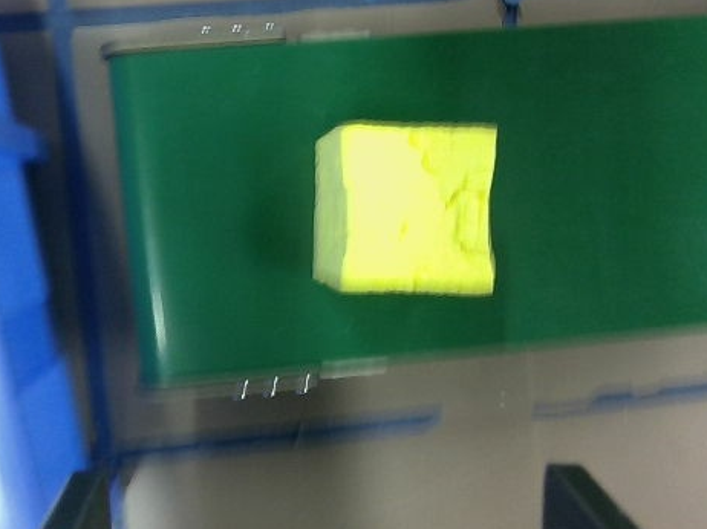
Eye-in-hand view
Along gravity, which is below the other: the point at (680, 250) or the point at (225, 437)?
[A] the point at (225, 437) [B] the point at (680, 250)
[A]
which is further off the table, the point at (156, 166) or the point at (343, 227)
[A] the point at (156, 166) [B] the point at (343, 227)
[B]
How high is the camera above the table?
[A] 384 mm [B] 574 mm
[A]
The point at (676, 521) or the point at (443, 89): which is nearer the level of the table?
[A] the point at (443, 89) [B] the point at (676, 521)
[B]
